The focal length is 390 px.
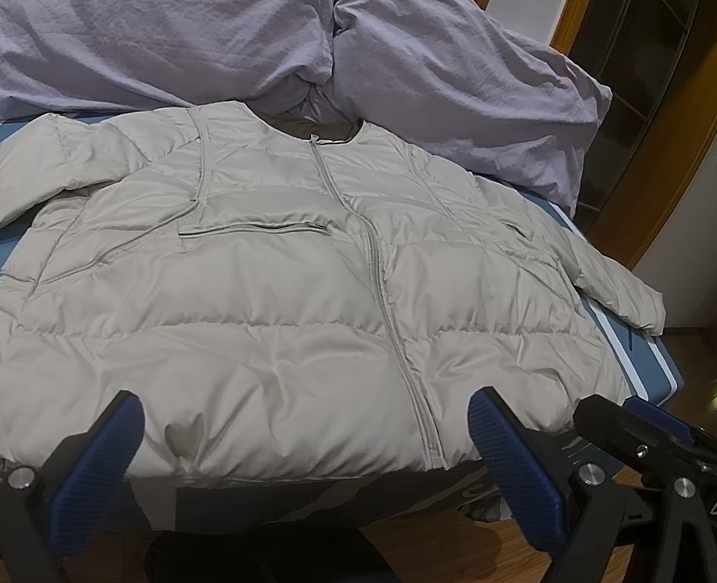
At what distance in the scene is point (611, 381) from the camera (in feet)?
1.037

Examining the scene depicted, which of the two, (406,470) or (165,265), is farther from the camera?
(165,265)

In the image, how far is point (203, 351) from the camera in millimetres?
198

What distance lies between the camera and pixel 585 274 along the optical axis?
487 millimetres

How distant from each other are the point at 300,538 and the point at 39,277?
40.9 cm

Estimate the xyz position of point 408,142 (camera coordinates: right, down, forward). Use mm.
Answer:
(90, -251, 628)

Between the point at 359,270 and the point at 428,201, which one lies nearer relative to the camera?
the point at 359,270

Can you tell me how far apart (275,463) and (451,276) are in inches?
8.53

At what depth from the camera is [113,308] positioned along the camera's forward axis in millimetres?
211

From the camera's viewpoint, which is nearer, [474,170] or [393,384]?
[393,384]

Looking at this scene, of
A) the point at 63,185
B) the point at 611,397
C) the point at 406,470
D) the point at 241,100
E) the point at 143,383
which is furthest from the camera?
the point at 241,100

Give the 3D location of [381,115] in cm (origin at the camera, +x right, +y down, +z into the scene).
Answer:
(4.3, -28.5, 59.3)

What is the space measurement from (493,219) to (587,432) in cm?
38.7

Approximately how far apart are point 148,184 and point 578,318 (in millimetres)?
466

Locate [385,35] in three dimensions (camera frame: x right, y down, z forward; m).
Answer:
(0.054, -0.396, 0.517)

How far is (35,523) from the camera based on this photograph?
4.4cm

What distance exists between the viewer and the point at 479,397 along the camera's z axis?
10.9cm

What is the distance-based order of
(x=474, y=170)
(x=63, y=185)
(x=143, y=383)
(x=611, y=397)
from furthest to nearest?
(x=474, y=170) → (x=611, y=397) → (x=63, y=185) → (x=143, y=383)

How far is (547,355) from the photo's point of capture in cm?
31.2

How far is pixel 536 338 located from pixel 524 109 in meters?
0.510

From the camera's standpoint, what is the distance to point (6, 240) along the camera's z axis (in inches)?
9.66

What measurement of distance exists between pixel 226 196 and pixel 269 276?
125mm

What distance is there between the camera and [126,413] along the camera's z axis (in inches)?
3.48
